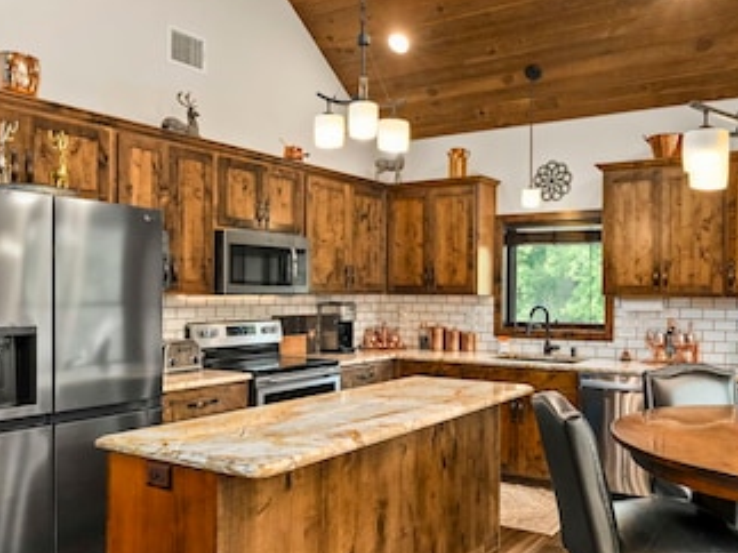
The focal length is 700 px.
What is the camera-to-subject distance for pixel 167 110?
4.81 metres

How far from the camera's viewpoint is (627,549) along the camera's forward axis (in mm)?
2024

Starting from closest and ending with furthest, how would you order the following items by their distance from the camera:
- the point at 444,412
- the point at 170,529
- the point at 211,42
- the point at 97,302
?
the point at 170,529 → the point at 444,412 → the point at 97,302 → the point at 211,42

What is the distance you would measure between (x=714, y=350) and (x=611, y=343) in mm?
785

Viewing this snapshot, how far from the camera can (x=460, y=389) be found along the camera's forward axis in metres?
3.32

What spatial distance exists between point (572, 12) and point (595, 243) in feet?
5.91

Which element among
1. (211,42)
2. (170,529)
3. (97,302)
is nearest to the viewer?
(170,529)

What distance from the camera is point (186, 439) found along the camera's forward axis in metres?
2.33

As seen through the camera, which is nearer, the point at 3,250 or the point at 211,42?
the point at 3,250

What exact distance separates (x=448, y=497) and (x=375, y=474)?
65cm

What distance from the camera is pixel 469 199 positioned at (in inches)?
225

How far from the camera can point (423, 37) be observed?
5343mm

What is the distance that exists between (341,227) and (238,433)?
3432 mm

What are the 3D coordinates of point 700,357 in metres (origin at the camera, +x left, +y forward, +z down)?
(-2.42, 4.86, 0.59)

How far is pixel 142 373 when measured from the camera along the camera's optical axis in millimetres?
3651

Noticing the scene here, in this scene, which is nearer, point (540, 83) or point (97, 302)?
point (97, 302)

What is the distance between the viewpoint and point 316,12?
564 cm

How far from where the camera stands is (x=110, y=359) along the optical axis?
3.53 m

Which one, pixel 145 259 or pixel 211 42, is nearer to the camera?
pixel 145 259

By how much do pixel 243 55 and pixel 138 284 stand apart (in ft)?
7.73

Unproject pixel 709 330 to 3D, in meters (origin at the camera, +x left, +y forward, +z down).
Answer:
(-2.50, 4.86, 0.39)

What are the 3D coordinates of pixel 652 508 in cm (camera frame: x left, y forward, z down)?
(-99, 234, 81)

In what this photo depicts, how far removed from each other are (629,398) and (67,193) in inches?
137
